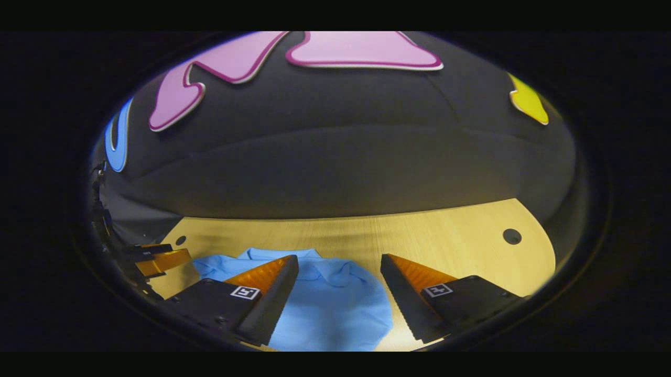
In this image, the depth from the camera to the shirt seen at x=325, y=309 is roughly 0.178 m.
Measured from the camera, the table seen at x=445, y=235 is 0.250 m away.
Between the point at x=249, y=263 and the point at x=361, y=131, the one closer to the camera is the point at x=361, y=131.
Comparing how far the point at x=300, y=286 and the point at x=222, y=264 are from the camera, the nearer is the point at x=300, y=286.
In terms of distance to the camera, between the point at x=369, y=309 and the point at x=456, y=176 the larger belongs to the point at x=456, y=176.
